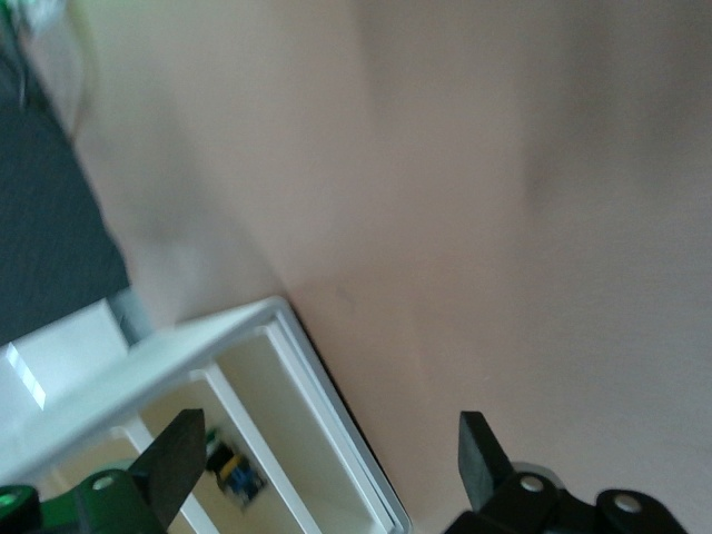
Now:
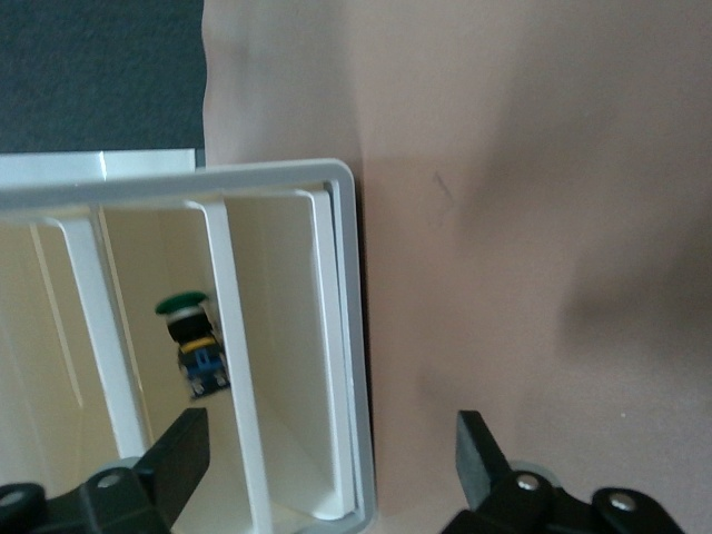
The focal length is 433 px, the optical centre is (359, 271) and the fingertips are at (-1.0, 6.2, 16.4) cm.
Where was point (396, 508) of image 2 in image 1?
[424, 513]
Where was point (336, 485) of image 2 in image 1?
[374, 517]
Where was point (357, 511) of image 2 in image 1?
[396, 526]
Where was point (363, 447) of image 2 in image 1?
[380, 482]
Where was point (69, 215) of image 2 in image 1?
[125, 419]
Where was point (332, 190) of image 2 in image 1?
[278, 317]
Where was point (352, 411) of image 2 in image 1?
[359, 458]
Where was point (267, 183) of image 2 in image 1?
[237, 334]
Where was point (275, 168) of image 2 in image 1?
[238, 324]
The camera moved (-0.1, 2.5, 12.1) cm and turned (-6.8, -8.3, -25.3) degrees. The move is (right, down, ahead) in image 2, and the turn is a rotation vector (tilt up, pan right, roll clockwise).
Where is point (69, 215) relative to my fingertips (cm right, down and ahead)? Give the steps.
Match in image 1: (125, 419)
Lens distortion: small
With the camera's turn undone = (125, 419) rotated by (6.8, 8.3, 25.3) degrees = (177, 267)
Disparity in x = 177 - 69 = 108 px
Pixels from centre = 177 - 359 = -182 px
Depth = (focal length × move right - pixels from centre × move ahead) / disparity = (433 × (-0.1) - (-182) × 12.1) / 108 = (-43.3 - (-2202.2)) / 108 = 2158.9 / 108 = 20.0 cm
Right of the camera ≈ -13.6 cm
Down from the camera ≈ -2.6 cm
Offset = (right, down, depth) - fingertips = (-13.6, -2.6, 20.0) - (-1.0, 6.2, 16.4) = (-12.6, -8.8, 3.6) cm
Is that point where the fingertips would close? no
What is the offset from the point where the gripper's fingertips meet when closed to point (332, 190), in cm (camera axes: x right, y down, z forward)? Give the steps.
Match in image 1: (278, 317)
Lens distortion: small
With the camera's turn undone = (278, 317) rotated by (6.8, 8.3, 25.3) degrees = (339, 242)
Disparity in y = 242 - 190 = 52 px
Pixels from centre = 242 - 271 = -29 px
Depth = (focal length × move down - pixels from centre × move ahead) / disparity = (433 × 2.5 - (-29) × 12.1) / 52 = (1082.5 - (-350.9)) / 52 = 1433.4 / 52 = 27.6 cm
Right of the camera = (x - centre x) × depth / focal length = (332 - 359) × 27.6 / 433 = -1.7 cm
Down from the camera = (y - centre y) × depth / focal length = (190 - 271) × 27.6 / 433 = -5.2 cm
Offset = (right, down, depth) - fingertips = (-1.7, -5.2, 27.6) - (-1.0, 6.2, 16.4) = (-0.7, -11.4, 11.2) cm
Is that point where the fingertips would close? no
